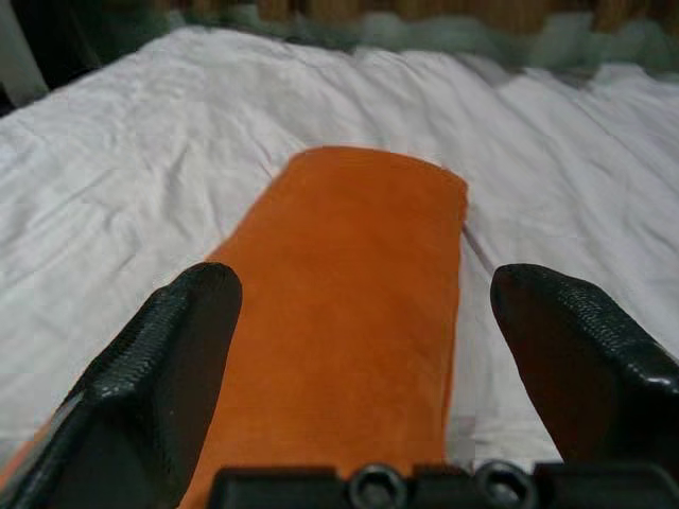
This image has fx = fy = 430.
1. The surface at [13, 230] is how far from the camera, in mm?
312
2. Estimate the distance from the camera to the surface at [628, 360]. (Unit: mm)
61
3. I need to know: is the surface at [195, 318] nearer the camera than the surface at [441, 491] is?
nope
4. Let me know whether the surface at [157, 370] is farther from the camera than 30 mm.
yep
5. I'm trying to figure out if the surface at [529, 373] or the surface at [56, 347] is closer to the camera. Which?
surface at [529, 373]
